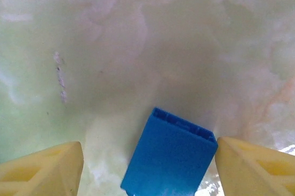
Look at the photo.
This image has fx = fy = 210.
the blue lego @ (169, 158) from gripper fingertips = 1.0 cm
